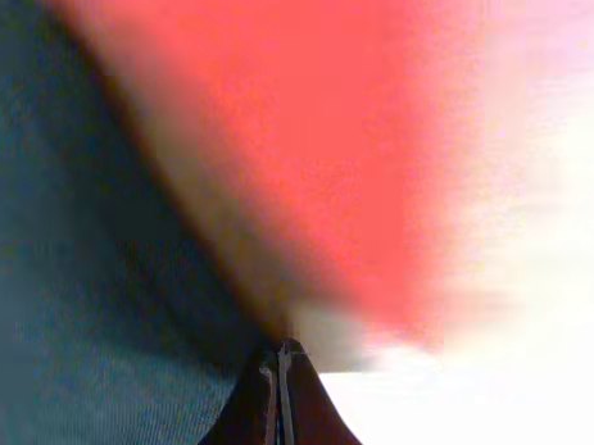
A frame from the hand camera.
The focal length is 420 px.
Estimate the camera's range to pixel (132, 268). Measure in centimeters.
9.6 cm
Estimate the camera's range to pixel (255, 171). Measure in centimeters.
8.9 cm
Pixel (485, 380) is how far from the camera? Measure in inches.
3.9 in
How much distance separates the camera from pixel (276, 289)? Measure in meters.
0.095 m
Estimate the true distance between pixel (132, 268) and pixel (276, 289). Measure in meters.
0.034 m
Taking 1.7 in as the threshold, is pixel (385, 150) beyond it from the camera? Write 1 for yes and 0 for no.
1
